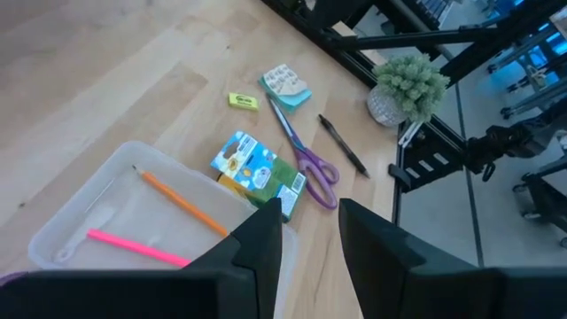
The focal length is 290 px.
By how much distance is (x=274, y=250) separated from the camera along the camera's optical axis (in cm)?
8.2

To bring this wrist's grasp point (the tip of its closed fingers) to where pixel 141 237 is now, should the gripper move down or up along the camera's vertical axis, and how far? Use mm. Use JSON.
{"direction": "down", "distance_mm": 54}

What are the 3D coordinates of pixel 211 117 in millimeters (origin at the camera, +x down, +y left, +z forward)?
(-61, 101, 390)

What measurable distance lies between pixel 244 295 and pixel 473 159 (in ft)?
2.74

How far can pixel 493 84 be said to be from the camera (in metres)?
4.47

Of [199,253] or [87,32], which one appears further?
[87,32]

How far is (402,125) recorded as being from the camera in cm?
66.4

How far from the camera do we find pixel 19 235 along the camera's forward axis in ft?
0.77

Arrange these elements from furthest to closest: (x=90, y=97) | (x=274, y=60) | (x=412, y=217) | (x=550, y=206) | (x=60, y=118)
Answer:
(x=550, y=206) → (x=412, y=217) → (x=274, y=60) → (x=90, y=97) → (x=60, y=118)

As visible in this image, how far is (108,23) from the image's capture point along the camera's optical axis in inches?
14.73

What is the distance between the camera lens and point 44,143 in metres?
0.27

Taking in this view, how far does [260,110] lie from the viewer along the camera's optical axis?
0.45 m

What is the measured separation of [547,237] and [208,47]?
3.77 m

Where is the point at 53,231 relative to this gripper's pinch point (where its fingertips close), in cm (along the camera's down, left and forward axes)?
(3.6, 19.5, 11.7)

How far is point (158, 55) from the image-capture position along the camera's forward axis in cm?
39.2

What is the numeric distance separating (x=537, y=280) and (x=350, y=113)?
554mm

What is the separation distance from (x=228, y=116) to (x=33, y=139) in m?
0.21

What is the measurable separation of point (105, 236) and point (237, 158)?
156 millimetres

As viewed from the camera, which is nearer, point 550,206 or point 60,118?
point 60,118

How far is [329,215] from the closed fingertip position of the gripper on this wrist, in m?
0.32

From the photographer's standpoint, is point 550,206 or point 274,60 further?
point 550,206

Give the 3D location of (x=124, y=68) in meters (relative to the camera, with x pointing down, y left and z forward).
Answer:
(-0.117, 0.201, 0.355)

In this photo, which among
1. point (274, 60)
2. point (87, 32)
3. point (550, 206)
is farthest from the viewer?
point (550, 206)

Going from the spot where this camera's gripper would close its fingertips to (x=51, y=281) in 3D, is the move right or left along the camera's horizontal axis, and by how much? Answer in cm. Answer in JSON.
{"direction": "left", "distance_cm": 3.9}

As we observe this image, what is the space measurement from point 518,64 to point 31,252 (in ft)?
19.59

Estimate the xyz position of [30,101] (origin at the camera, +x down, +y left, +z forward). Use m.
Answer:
(-0.061, 0.255, 0.284)

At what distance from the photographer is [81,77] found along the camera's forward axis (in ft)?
1.06
